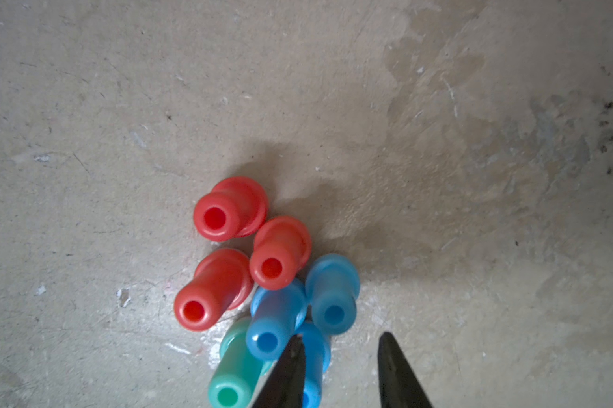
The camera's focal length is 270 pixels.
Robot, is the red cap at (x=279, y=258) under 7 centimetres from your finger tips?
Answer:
yep
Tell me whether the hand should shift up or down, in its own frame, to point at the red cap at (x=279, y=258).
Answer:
up
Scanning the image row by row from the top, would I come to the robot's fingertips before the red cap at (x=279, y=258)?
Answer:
nope
